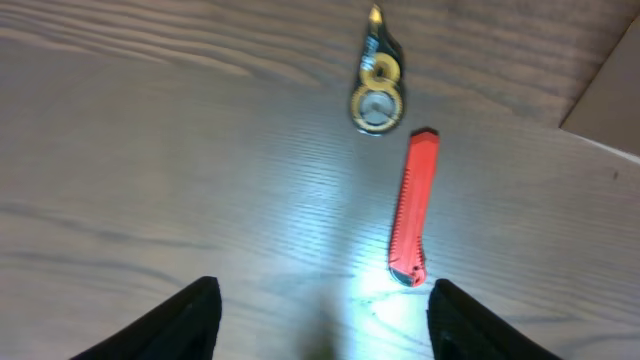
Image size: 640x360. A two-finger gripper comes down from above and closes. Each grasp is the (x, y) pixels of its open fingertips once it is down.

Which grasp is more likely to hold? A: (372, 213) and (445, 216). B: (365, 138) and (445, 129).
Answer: A

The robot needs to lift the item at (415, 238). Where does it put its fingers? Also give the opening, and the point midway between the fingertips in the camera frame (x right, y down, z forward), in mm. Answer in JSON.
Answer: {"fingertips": [[382, 210], [437, 211]], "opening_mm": 49, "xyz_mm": [81, 28, 300]}

